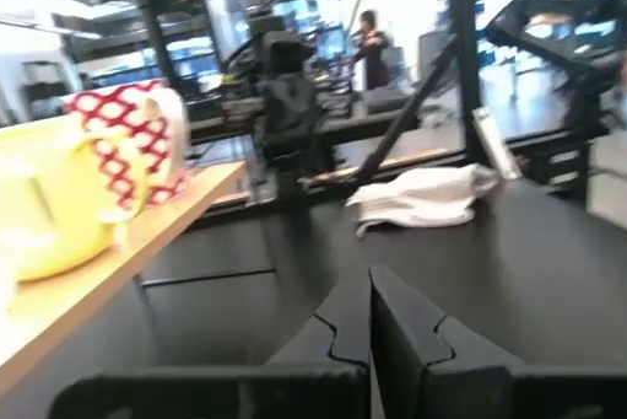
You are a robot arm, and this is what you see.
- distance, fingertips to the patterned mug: 29.9 cm.
